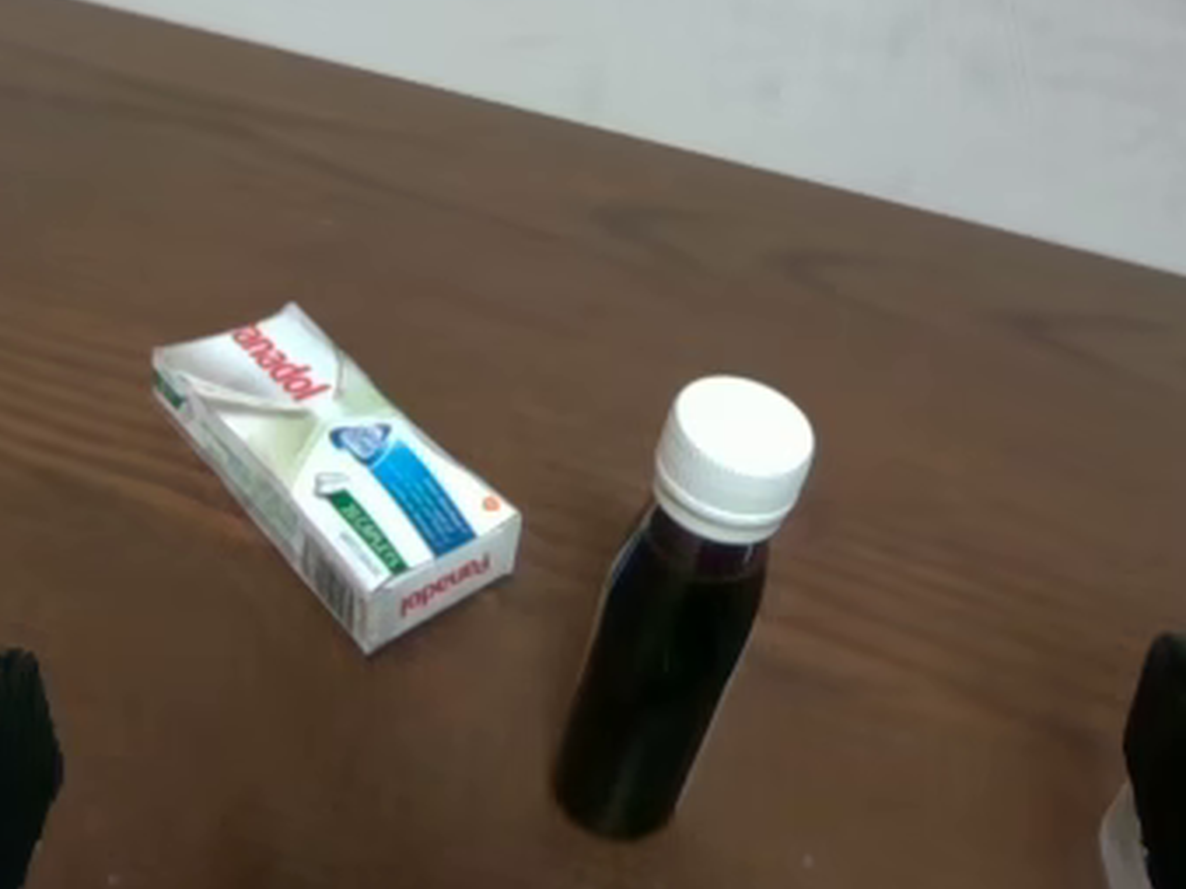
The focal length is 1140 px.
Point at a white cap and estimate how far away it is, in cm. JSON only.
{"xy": [739, 432], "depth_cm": 22.3}
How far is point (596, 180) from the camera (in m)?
0.56
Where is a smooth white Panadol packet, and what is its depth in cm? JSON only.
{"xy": [383, 519], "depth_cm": 29.6}
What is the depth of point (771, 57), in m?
0.58
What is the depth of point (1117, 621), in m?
0.36
